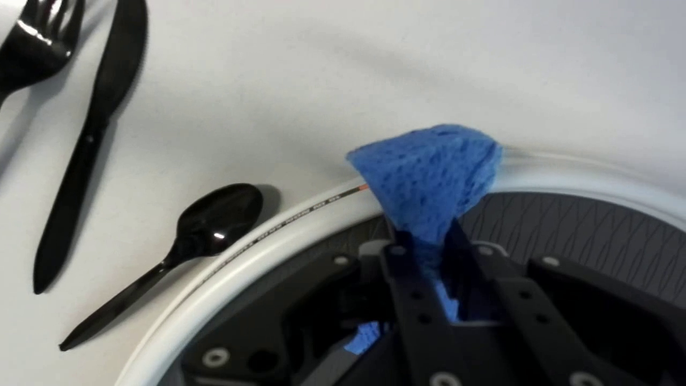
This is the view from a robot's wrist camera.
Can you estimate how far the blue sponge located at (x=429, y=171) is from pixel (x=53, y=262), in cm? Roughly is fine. 19 cm
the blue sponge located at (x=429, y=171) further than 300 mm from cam No
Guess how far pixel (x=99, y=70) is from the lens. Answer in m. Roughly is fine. 0.18 m
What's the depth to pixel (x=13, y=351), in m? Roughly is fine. 0.21 m
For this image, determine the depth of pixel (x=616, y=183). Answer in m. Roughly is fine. 0.19 m
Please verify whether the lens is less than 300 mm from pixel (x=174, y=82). Yes
